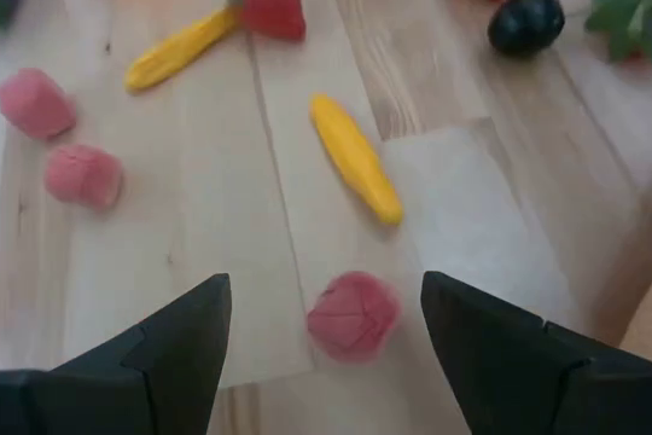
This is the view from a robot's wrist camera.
If the pink ball-shaped toy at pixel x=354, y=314 got shoved toward the pink cube at pixel x=35, y=104, would it move to the right from the camera's view?
[A] no [B] yes
[A]
If the gripper ignored the item closer to the image's top edge, which of the pink ball-shaped toy or the pink cube at pixel x=35, y=104 would it pick?
[A] the pink cube [B] the pink ball-shaped toy
[B]
To move the pink cube at pixel x=35, y=104 onto the spot of the pink ball-shaped toy by the shortest path, which way does it go in the image, left or right?
[A] left [B] right
[B]
Pulled directly away from the camera, would the pink ball-shaped toy lead the way ahead of the pink cube at pixel x=35, y=104?
[A] yes [B] no
[B]
